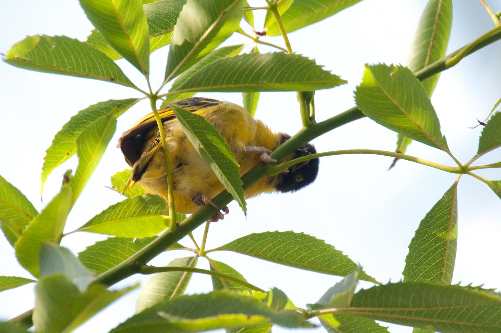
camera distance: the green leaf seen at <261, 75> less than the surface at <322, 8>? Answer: Yep
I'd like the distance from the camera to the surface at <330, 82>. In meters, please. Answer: 0.355 m, roughly.
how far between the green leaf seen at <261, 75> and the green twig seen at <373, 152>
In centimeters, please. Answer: 7.8 cm
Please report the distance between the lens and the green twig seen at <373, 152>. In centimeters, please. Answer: I'd say 38.2 cm.
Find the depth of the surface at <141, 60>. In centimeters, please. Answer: About 37.7 cm from the camera.
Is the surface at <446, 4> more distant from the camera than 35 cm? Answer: Yep
